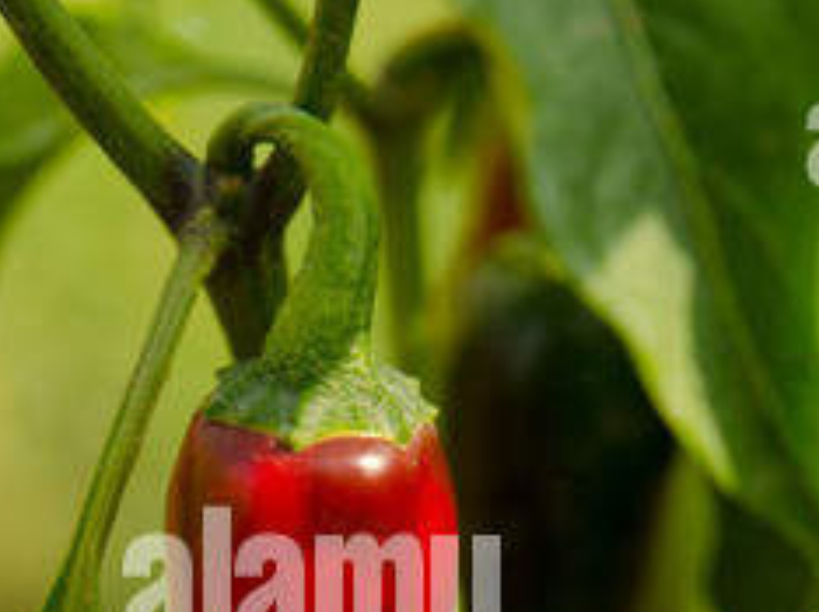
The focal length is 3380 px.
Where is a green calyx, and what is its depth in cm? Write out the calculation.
Position in the image: (316, 302)
Endpoints: (295, 110), (334, 435)
Span in the image = sqrt((334 - 295)^2 + (435 - 110)^2) = 327 px
Physical span: about 3.0 cm
Depth = focal length * physical span / span in the image = 3380 * 3.0 / 327 = 31.0 cm
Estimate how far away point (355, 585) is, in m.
0.312
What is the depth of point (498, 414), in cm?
43.8
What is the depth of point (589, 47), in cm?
33.3
